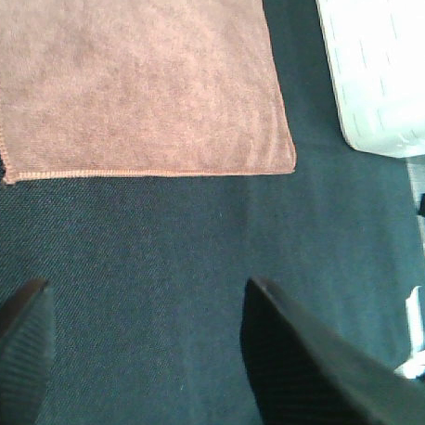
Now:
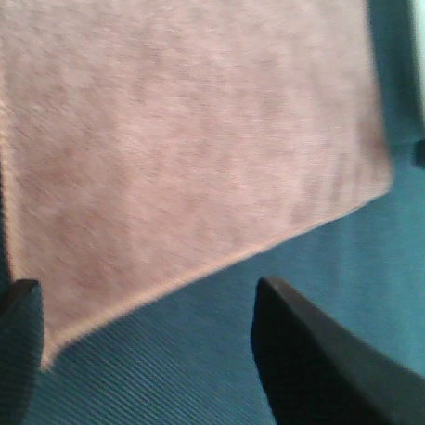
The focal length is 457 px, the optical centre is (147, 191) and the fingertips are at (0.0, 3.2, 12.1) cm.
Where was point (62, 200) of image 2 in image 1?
[26, 105]
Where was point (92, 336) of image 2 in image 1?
[42, 182]
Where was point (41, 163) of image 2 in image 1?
[14, 84]
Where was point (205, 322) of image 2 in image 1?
[121, 206]
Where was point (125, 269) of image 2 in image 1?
[65, 153]
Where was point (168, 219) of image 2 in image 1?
[95, 134]
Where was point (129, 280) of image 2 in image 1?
[67, 160]
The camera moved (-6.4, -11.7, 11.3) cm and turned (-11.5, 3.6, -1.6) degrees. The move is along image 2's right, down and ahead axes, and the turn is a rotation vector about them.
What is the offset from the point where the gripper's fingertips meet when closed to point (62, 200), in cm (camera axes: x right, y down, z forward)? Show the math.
Same point in image 1: (26, 105)
Lens distortion: small
With the camera's turn undone = (26, 105) rotated by (11.5, -3.6, 1.6) degrees = (-10, -2)
Disparity in y = -2 - 200 = -202 px
Pixels from centre = -2 - 191 = -193 px
Depth = (focal length * move down - pixels from centre * move ahead) / disparity = (457 * (-11.7) - (-193) * 11.3) / (-202) = (-5346.9 - (-2180.9)) / (-202) = -3166 / (-202) = 15.7 cm
Right of the camera = (x - centre x) * depth / focal length = (62 - 147) * 15.7 / 457 = -2.9 cm
Down from the camera = (y - centre y) * depth / focal length = (200 - 191) * 15.7 / 457 = 0.3 cm
Offset = (right, down, depth) - fingertips = (-2.9, 0.3, 15.7) - (0.0, 3.2, 12.1) = (-2.9, -2.9, 3.6) cm
Between the fingers? no
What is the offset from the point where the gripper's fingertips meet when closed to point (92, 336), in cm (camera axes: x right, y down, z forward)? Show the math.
Same point in image 1: (42, 182)
Lens distortion: small
With the camera's turn undone = (42, 182) rotated by (11.5, -3.6, 1.6) degrees = (10, 84)
Disparity in y = 84 - 336 = -252 px
Pixels from centre = 84 - 191 = -107 px
Depth = (focal length * move down - pixels from centre * move ahead) / disparity = (457 * (-11.7) - (-107) * 11.3) / (-252) = (-5346.9 - (-1209.1)) / (-252) = -4137.8 / (-252) = 16.4 cm
Right of the camera = (x - centre x) * depth / focal length = (92 - 147) * 16.4 / 457 = -2.0 cm
Down from the camera = (y - centre y) * depth / focal length = (336 - 191) * 16.4 / 457 = 5.2 cm
Offset = (right, down, depth) - fingertips = (-2.0, 5.2, 16.4) - (0.0, 3.2, 12.1) = (-2.0, 2.0, 4.3) cm
Between the fingers? no
